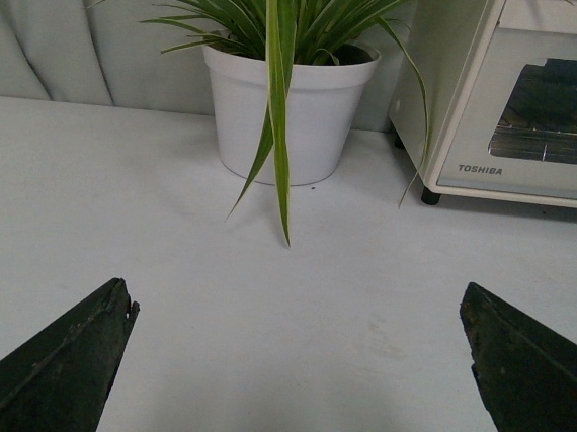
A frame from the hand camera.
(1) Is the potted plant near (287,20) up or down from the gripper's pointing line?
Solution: Up
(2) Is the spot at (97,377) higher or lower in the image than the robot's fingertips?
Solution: Lower
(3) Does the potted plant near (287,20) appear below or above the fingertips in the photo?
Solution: Above
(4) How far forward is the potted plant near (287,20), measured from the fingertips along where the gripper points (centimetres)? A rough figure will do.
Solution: 26 centimetres
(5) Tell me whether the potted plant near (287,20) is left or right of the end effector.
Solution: Right
